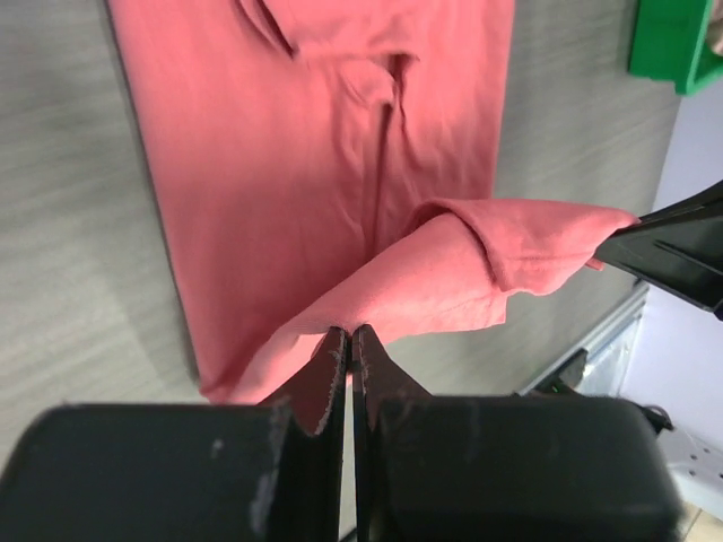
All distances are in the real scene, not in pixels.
Measured point to point, pixel [607, 348] and pixel [321, 241] are 64.5 cm apart.
In this photo, of pixel [349, 75] and pixel [562, 127], the one closer to the camera is pixel [349, 75].
From the viewpoint of this photo, pixel [321, 241] is 27.2 cm away.
By my estimate, pixel [555, 86] is 38.0 cm from the camera.
